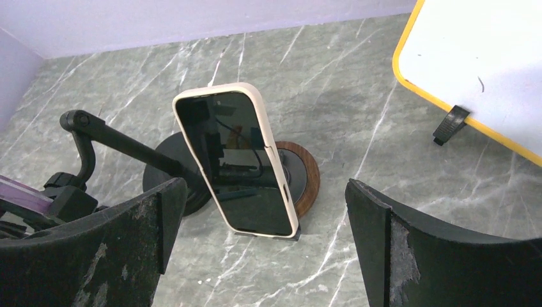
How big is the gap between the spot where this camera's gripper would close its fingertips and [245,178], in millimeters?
89

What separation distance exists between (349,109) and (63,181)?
0.274 meters

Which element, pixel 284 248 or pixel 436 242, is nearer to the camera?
pixel 436 242

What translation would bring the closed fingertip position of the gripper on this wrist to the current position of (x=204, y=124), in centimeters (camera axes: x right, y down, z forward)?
(-5.0, -4.0, 6.7)

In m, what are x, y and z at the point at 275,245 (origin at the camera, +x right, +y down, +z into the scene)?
(0.000, 0.094, 0.280)

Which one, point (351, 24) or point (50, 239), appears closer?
point (50, 239)

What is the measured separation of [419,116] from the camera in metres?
0.277

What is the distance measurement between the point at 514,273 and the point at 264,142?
16.9cm

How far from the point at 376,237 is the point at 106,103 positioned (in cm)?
51.5

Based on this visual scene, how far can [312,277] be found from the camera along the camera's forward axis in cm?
25.6

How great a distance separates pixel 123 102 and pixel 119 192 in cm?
16.4

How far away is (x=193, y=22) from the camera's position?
43.1 cm

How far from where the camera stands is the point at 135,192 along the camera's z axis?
0.375m

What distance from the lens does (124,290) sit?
0.090 metres

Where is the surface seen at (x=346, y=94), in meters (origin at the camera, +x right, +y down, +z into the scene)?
(0.081, -0.065, 0.316)

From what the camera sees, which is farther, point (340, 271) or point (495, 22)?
point (340, 271)

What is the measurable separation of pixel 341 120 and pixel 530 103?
155 mm

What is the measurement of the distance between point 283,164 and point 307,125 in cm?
5.6

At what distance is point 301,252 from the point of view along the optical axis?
10.54 inches

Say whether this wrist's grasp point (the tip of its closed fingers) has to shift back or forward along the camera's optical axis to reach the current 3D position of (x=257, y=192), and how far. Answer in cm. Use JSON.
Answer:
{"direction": "forward", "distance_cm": 9.1}

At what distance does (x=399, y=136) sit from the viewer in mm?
277

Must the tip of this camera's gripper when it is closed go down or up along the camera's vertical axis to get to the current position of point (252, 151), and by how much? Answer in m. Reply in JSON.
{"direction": "up", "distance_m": 0.019}

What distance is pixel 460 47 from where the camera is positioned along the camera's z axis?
224 millimetres

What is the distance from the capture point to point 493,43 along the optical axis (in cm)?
20.7

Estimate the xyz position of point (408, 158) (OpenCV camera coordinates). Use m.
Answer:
(0.128, 0.006, 0.266)

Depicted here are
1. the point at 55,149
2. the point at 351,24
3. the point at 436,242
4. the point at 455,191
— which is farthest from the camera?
the point at 55,149

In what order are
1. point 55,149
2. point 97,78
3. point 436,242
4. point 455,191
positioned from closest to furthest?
1. point 436,242
2. point 455,191
3. point 55,149
4. point 97,78
